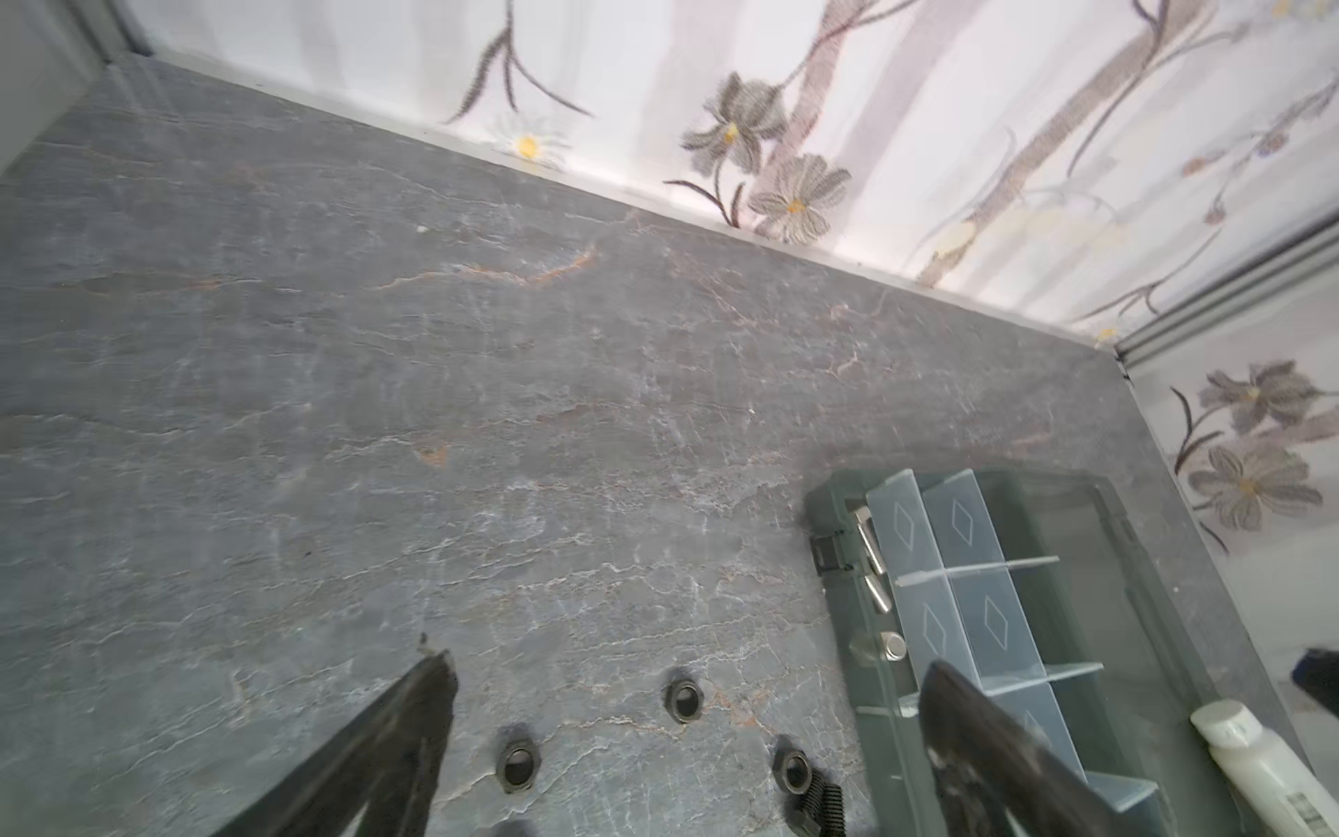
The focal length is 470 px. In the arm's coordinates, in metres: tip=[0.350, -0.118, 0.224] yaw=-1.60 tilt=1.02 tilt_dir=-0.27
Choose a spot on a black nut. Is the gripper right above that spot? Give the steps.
Black nut: at (518, 762)
Going straight down, the gripper lands at: (549, 686)
Error right in the picture ~ -0.012 m
Error up in the picture ~ -0.032 m
Picture right, in the arm's axes = (cos(yaw), sin(yaw)) = (cos(-1.60), sin(-1.60)) = (-0.029, -1.000)
Picture up, in the arm's axes = (-sin(yaw), cos(yaw)) = (1.000, -0.029)
Move = error right * picture right + error up * picture up = -0.012 * (-0.029, -1.000) + (-0.032) * (1.000, -0.029) = (-0.032, 0.013) m
New position = tip + move = (0.350, -0.118) + (-0.032, 0.013) = (0.318, -0.105) m
Distance to move = sqrt((-0.032)**2 + 0.013**2) = 0.035 m
Lined up (within 0.02 m)? 0.035 >= 0.02, so no
